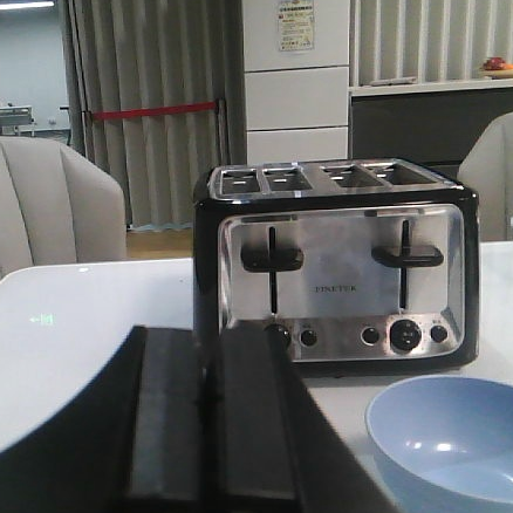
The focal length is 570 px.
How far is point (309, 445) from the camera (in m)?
0.081
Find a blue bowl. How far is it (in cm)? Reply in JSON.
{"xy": [478, 456], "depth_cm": 40.8}
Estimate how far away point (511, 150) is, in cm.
166.3
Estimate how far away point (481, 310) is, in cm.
67.7
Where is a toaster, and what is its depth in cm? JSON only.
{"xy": [348, 257], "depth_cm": 50.8}
